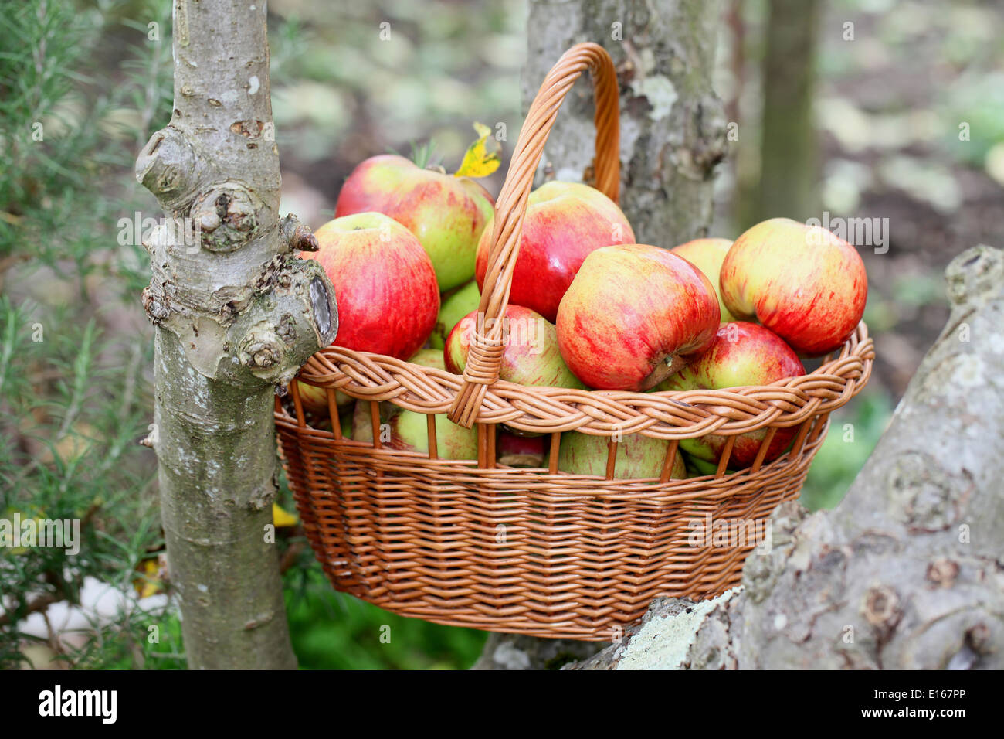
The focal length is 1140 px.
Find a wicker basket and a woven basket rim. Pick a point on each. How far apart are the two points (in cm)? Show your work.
Wicker basket: at (548, 510), depth ≈ 58.0 cm
Woven basket rim: at (602, 405), depth ≈ 54.9 cm
Difference across the image ≈ 5.9 cm
Depth difference = 58.0 - 54.9 = 3.1 cm
Distance = √(difference across the image² + depth difference²) = √(5.9² + 3.1²) = 6.7 cm
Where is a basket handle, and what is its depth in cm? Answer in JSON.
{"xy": [516, 208], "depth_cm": 55.0}
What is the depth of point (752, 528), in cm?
62.5
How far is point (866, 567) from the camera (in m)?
0.477
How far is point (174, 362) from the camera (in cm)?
55.2
